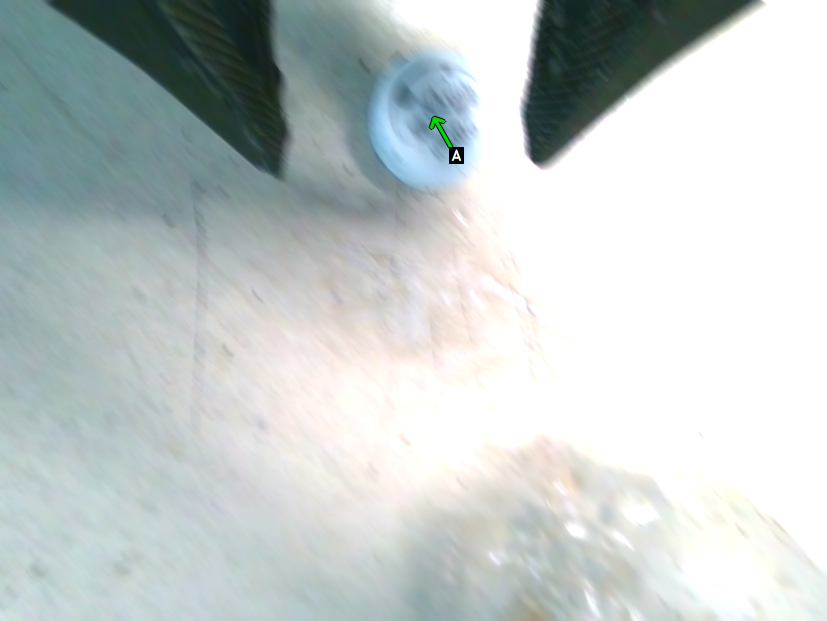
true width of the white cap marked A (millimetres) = 29
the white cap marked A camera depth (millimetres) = 114
